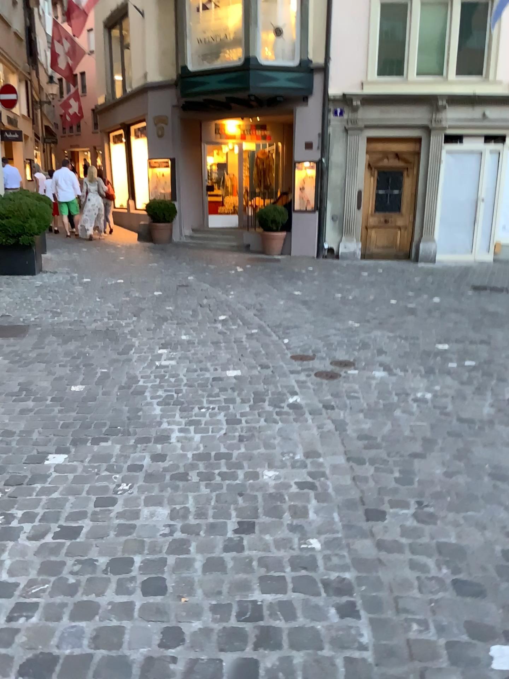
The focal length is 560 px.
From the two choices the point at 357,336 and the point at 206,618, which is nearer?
the point at 206,618

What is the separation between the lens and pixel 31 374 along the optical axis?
397 centimetres

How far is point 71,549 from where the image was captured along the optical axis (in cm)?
206

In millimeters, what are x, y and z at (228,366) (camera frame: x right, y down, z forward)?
(-193, 258, 4273)

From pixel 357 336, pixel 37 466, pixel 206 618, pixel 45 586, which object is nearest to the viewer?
pixel 206 618

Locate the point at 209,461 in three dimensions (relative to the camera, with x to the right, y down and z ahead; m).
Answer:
(-0.22, 0.64, 2.76)

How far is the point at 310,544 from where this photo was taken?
2.12 metres

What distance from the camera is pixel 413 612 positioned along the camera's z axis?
178 centimetres

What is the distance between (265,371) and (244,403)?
25.9 inches

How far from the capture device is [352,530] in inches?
87.1

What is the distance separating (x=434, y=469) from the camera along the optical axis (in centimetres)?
272

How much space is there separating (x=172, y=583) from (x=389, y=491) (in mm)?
1093

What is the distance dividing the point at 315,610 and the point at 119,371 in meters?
2.67

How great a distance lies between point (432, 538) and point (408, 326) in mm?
2991

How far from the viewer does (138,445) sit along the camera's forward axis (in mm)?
2924

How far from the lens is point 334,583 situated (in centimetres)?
191

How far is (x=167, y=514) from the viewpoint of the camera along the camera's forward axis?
2287 mm

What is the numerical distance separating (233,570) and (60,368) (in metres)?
2.60

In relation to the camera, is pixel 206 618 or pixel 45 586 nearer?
pixel 206 618

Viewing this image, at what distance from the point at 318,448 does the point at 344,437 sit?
0.21 meters

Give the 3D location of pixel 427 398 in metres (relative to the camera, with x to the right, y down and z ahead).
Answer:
(1.11, 0.42, 3.59)

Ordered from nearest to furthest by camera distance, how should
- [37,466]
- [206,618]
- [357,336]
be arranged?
[206,618] < [37,466] < [357,336]

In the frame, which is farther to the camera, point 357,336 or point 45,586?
point 357,336
